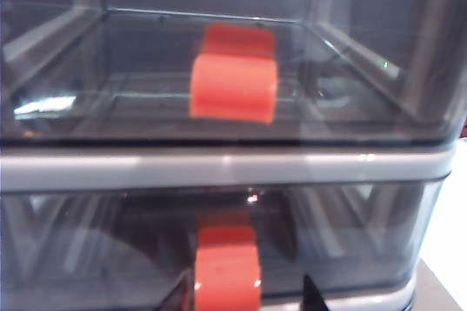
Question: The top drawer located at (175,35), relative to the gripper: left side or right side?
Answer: It's left for the top drawer located at (175,35).

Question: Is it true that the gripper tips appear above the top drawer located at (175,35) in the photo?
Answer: No.

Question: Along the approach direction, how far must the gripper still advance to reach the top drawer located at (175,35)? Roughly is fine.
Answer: Close to 2 centimetres.

